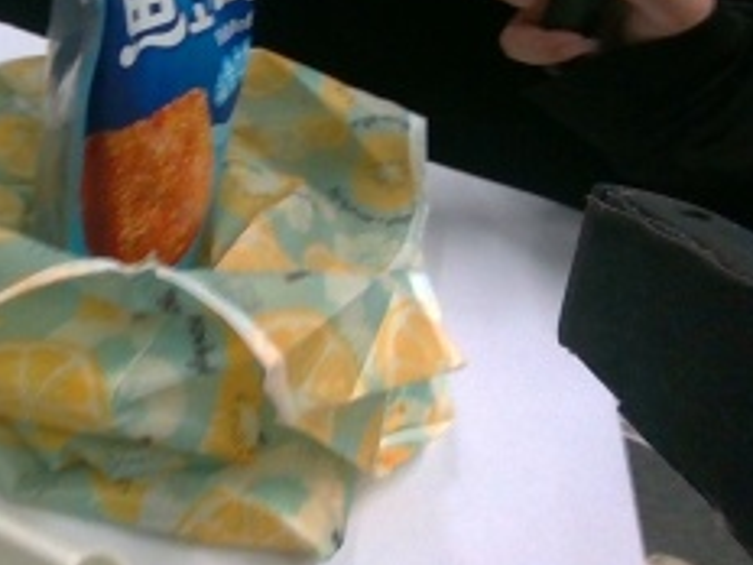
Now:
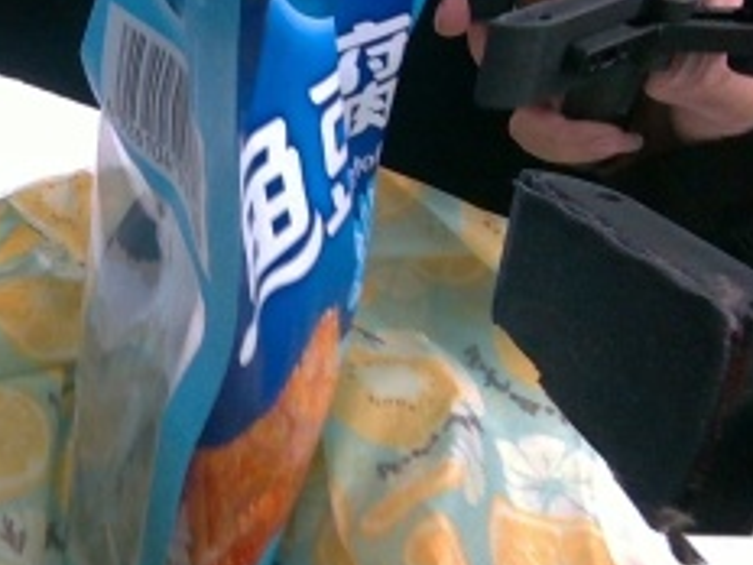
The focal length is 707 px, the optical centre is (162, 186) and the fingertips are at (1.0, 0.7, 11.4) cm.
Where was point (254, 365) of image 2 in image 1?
[133, 77]
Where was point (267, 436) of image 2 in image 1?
[148, 143]
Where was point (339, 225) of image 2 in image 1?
[201, 30]
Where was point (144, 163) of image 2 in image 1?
out of view
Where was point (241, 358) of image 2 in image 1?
[121, 61]
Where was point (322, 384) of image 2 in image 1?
[197, 150]
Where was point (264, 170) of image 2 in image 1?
out of view
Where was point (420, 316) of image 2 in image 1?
[301, 169]
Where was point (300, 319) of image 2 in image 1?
[171, 77]
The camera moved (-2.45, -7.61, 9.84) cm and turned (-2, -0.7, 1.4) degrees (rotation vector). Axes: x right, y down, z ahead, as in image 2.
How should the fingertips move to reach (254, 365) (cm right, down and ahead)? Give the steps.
Same point in image 1: (133, 77)
Lens distortion: small
With the camera's turn undone = (133, 77) rotated by (2, 0.7, -1.4) degrees = (139, 52)
Shift in y = 52 − 365 = -313 px
Pixels from centre = 52 − 186 = -134 px
Depth = (focal length × move down − pixels from centre × move ahead) / shift = (707 × (-7.61) − (-134) × 9.84) / (-313) = (-5380.27 − (-1318.56)) / (-313) = -4061.71 / (-313) = 13.0 cm
Right of the camera = (x − centre x) × depth / focal length = (254 − 162) × 13.0 / 707 = 1.7 cm
Down from the camera = (y − centre y) × depth / focal length = (365 − 186) × 13.0 / 707 = 3.3 cm
From the fingertips = (right, down, depth) − fingertips = (1.7, 3.3, 13.0) − (1.0, 0.7, 11.4) = (0.7, 2.6, 1.6) cm
If I closed now, would that point be between the fingertips? no
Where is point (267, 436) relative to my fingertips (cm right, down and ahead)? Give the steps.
Same point in image 1: (148, 143)
Lens distortion: small
With the camera's turn undone = (148, 143) rotated by (2, 0.7, -1.4) degrees = (155, 118)
Shift in y = 118 − 436 = -318 px
Pixels from centre = 118 − 186 = -68 px
Depth = (focal length × move down − pixels from centre × move ahead) / shift = (707 × (-7.61) − (-68) × 9.84) / (-318) = (-5380.27 − (-669.12)) / (-318) = -4711.15 / (-318) = 14.8 cm
Right of the camera = (x − centre x) × depth / focal length = (267 − 162) × 14.8 / 707 = 2.2 cm
Down from the camera = (y − centre y) × depth / focal length = (436 − 186) × 14.8 / 707 = 5.2 cm
From the fingertips = (right, down, depth) − fingertips = (2.2, 5.2, 14.8) − (1.0, 0.7, 11.4) = (1.2, 4.5, 3.4) cm
If I closed now, would that point be between the fingertips? no
